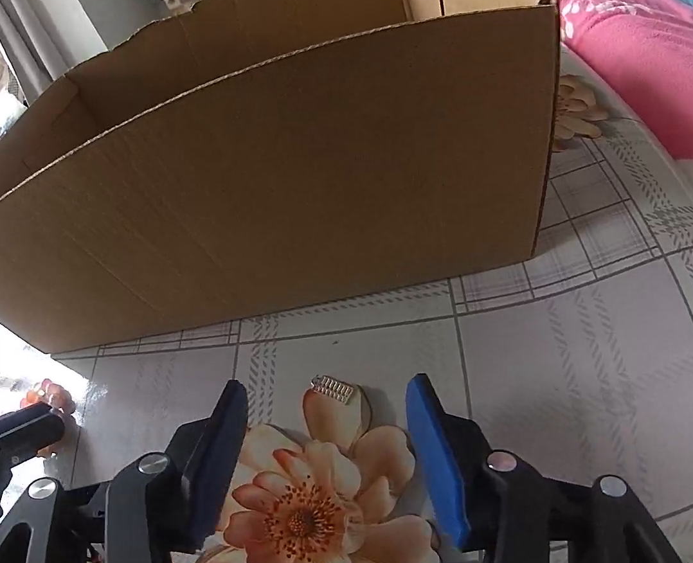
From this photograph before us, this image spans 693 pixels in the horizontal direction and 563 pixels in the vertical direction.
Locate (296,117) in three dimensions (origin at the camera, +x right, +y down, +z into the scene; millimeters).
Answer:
(-13, -43, 97)

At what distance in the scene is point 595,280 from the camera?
14.2cm

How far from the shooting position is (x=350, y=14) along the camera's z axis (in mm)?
249

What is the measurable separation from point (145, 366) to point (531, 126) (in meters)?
0.202

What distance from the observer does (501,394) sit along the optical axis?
136 mm

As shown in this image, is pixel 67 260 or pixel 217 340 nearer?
pixel 67 260

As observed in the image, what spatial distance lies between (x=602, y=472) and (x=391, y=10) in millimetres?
311

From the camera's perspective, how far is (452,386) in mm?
144

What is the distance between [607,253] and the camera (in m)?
0.144

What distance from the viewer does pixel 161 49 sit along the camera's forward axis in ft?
0.820

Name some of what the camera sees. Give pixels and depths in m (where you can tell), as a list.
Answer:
- box [265,189]: 0.118 m
- pink flowered blanket [683,80]

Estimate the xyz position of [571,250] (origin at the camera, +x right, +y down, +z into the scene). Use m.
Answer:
(0.100, -0.014, 0.154)

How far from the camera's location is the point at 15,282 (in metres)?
0.140

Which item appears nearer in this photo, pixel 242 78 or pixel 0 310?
pixel 242 78

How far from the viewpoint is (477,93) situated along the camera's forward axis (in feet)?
0.311

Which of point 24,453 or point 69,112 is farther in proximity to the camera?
point 69,112

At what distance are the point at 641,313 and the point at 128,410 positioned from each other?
23.9cm

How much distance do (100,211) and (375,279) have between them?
110mm
